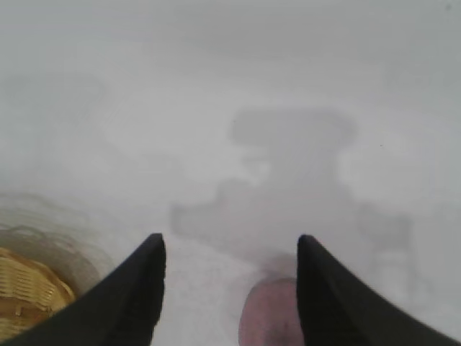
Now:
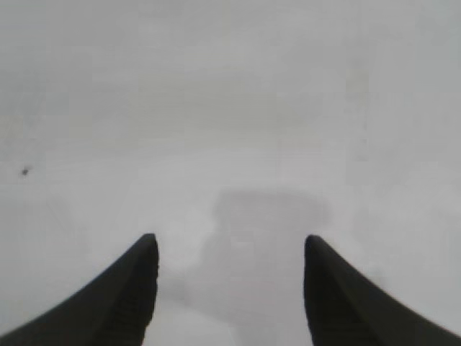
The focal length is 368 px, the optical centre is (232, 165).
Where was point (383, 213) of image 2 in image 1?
out of view
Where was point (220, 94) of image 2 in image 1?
out of view
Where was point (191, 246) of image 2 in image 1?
out of view
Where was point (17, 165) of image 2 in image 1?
out of view
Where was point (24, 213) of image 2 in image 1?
out of view
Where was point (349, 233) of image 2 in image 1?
out of view
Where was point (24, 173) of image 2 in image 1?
out of view
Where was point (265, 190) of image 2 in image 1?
out of view
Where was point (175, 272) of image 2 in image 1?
out of view
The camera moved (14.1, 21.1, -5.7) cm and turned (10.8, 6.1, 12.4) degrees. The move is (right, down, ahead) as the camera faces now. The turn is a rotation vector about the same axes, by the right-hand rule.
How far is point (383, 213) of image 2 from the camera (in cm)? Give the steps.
In image 1: out of view, so can't triangulate
Depth ≈ 28.2 cm
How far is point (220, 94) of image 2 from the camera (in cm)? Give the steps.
In image 1: out of view, so can't triangulate
Depth ≈ 31.1 cm
